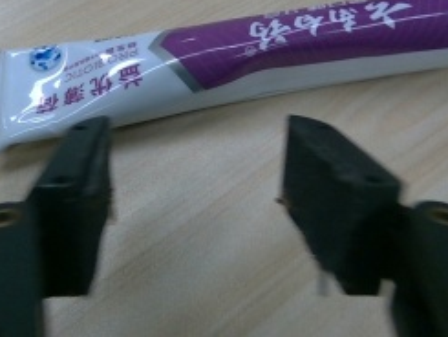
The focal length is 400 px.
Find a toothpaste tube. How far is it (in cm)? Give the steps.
Location: (138, 77)
Opposite edges: (255, 17), (270, 94)
Apparent size = √((270 - 255)² + (94 - 17)²) = 78 px
True size ≈ 2.8 cm
Depth = focal length × true size / apparent size = 400 × 2.8 / 78 = 14.4 cm
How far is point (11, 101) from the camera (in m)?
0.14
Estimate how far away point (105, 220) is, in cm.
8.6
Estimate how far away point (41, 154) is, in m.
0.14
